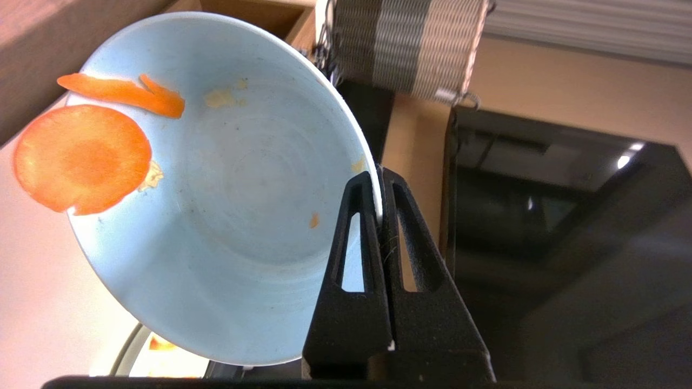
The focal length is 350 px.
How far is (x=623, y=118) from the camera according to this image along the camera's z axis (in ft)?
3.73

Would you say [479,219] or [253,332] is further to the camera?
[479,219]

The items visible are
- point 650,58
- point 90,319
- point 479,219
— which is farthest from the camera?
point 650,58

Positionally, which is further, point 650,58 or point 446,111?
point 650,58

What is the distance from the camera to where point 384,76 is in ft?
3.11

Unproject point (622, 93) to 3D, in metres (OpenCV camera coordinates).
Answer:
(0.971, -0.360, 1.216)

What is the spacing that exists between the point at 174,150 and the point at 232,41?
69 millimetres

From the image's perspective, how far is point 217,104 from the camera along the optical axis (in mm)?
150

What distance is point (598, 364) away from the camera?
0.64 m

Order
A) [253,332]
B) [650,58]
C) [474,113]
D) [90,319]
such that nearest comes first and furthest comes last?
1. [253,332]
2. [90,319]
3. [474,113]
4. [650,58]

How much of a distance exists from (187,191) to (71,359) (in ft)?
0.96

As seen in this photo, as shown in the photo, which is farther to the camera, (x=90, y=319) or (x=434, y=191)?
(x=434, y=191)

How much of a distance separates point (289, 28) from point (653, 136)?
1.16m

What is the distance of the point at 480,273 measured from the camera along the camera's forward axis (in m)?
0.74

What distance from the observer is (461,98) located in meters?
0.89

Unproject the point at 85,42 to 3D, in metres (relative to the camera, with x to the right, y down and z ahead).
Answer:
(-0.568, -0.329, 0.740)

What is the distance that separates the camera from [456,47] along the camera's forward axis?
0.80 m

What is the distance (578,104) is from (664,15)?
0.50 metres

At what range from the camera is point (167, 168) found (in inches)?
6.45

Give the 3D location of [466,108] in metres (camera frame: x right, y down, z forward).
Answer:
(0.353, -0.260, 1.031)

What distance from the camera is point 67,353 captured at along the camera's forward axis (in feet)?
1.09

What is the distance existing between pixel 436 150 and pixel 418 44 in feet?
0.99

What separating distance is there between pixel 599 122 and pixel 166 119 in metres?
1.34
